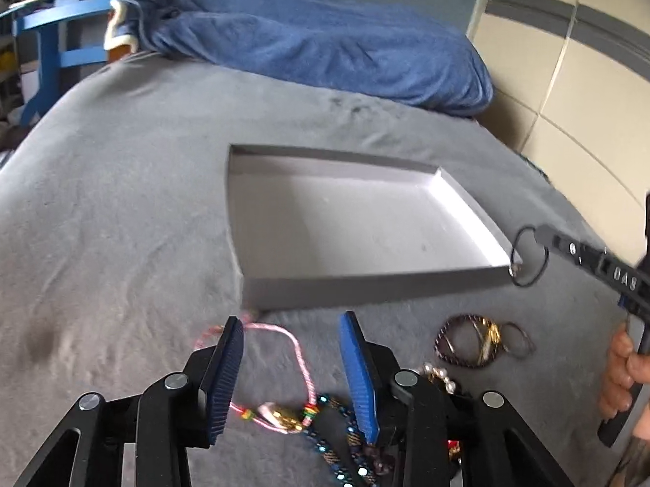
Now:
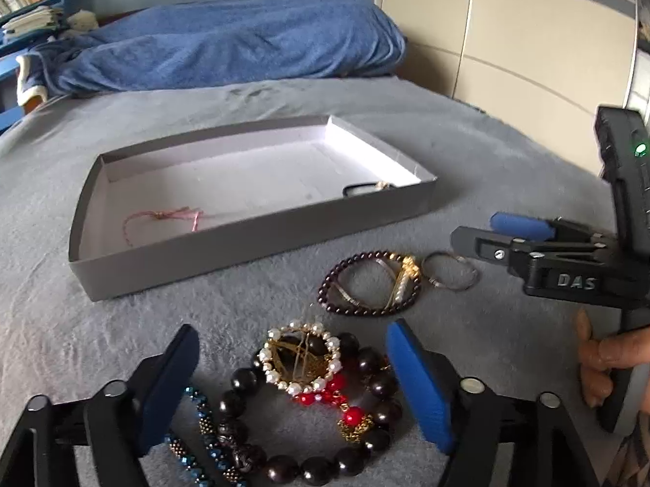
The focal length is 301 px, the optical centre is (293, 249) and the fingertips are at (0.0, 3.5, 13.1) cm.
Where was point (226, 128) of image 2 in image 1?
[351, 155]
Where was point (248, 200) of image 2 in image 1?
[376, 237]
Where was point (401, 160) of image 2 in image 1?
[497, 235]
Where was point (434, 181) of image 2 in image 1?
[521, 263]
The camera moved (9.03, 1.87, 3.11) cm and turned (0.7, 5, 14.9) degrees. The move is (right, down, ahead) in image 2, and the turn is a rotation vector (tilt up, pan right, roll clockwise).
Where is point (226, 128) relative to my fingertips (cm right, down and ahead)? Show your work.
Match in image 1: (351, 155)
Lens distortion: too large to triangulate
Estimated depth ≈ 32.0 cm
Right of the camera ≈ -7.7 cm
Down from the camera ≈ -13.9 cm
From the fingertips = (right, down, depth) − fingertips = (-7.7, -13.9, 32.0) − (0.0, 3.5, 13.1) = (-7.7, -17.4, 18.9) cm
Would closing now pinch that exact spot? no
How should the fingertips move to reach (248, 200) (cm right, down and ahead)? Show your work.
Match in image 1: (376, 237)
Lens distortion: small
Corrected for the turn = (376, 237) rotated by (-0.7, -5, -14.9) degrees = (343, 224)
Disparity in x = 343 − 248 = 95 px
Pixels from centre = 343 − 293 = 50 px
Depth = (focal length × move right − pixels from centre × move ahead) / disparity = (301 × 9.03 − 50 × 3.11) / 95 = (2718.03 − 155.5) / 95 = 2562.53 / 95 = 27.0 cm
Right of the camera = (x − centre x) × depth / focal length = (248 − 293) × 27.0 / 301 = -4.0 cm
Down from the camera = (y − centre y) × depth / focal length = (200 − 249) × 27.0 / 301 = -4.4 cm
From the fingertips = (right, down, depth) − fingertips = (-4.0, -4.4, 27.0) − (0.0, 3.5, 13.1) = (-4.0, -7.9, 13.9) cm
Would closing now pinch that exact spot? no
